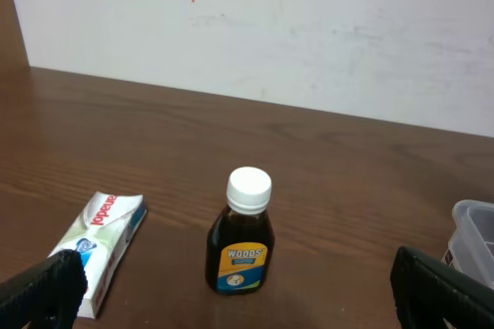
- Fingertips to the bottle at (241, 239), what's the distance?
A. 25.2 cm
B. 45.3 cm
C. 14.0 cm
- C
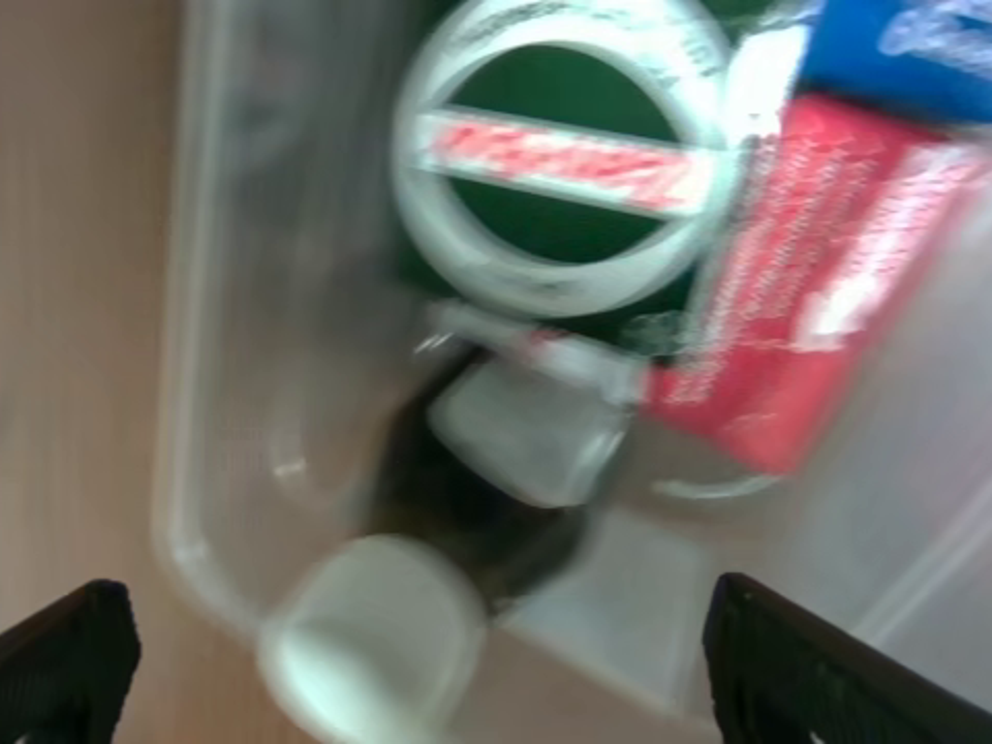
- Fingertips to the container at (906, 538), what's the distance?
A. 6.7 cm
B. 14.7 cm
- B
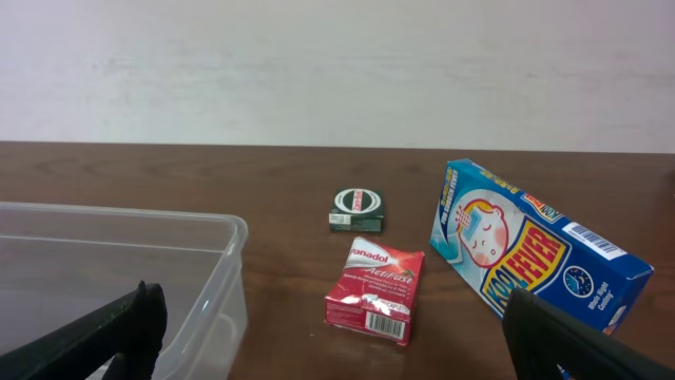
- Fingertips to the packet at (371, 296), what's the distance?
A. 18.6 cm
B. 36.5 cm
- A
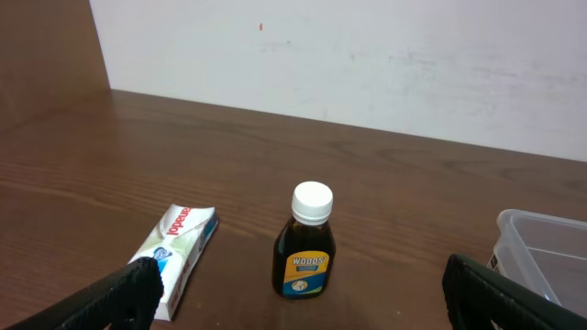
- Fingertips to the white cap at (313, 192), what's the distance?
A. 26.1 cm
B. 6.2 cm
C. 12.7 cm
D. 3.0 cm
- C
